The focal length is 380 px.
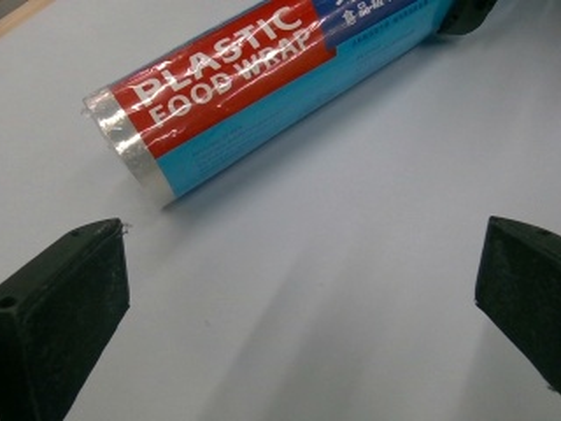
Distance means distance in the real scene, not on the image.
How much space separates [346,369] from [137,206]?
129mm

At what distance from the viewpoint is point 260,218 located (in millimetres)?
182

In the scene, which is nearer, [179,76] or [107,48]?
[179,76]

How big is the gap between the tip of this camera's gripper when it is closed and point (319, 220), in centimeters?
6.5

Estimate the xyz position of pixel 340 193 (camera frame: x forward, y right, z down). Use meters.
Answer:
(0.183, 0.028, -0.008)

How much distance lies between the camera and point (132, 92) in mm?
159

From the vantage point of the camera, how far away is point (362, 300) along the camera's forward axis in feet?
0.50

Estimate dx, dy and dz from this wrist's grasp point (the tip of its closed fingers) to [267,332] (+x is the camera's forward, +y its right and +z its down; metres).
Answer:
(0.037, -0.009, 0.041)

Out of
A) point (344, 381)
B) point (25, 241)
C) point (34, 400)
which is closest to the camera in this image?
point (34, 400)

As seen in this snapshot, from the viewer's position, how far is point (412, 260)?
0.522 feet

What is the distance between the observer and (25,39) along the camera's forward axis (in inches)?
12.67

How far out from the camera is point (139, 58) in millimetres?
276

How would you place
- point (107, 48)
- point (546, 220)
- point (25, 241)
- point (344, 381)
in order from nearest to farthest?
1. point (344, 381)
2. point (546, 220)
3. point (25, 241)
4. point (107, 48)

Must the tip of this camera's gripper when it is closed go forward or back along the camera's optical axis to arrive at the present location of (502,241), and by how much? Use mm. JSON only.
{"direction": "back", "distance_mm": 26}

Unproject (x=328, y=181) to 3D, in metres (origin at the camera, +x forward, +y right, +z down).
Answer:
(0.188, 0.023, -0.014)

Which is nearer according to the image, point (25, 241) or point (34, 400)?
point (34, 400)

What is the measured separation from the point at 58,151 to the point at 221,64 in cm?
13.3

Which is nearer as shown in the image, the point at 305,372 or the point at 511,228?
the point at 511,228

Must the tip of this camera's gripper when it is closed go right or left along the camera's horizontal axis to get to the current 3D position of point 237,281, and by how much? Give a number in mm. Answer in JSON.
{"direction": "left", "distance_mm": 22}

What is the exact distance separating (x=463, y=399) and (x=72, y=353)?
0.12m

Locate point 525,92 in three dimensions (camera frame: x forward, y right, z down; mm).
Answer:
(202, 126, -61)

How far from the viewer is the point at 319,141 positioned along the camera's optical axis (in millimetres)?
204

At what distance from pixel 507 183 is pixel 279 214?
0.10 m

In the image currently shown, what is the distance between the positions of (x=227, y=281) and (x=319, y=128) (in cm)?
9.8

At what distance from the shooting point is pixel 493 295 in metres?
0.09

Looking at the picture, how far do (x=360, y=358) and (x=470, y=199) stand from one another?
0.282 ft

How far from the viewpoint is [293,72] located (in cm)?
17.9
